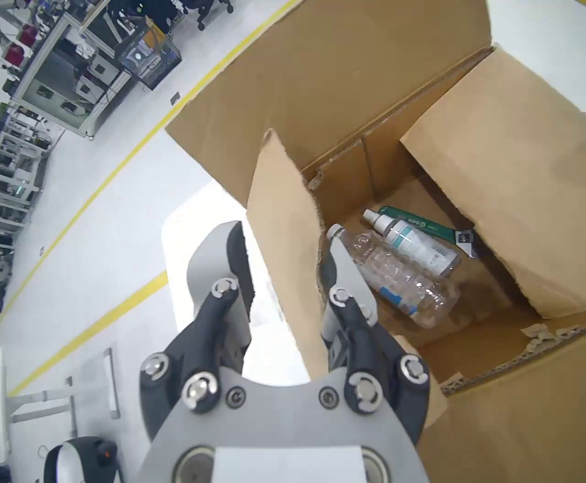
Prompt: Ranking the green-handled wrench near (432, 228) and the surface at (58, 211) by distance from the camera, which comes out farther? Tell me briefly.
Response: The surface at (58, 211).

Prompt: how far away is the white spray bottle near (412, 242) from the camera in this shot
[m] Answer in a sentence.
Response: It's 0.267 m away.

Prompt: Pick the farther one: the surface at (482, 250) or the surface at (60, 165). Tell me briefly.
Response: The surface at (60, 165).

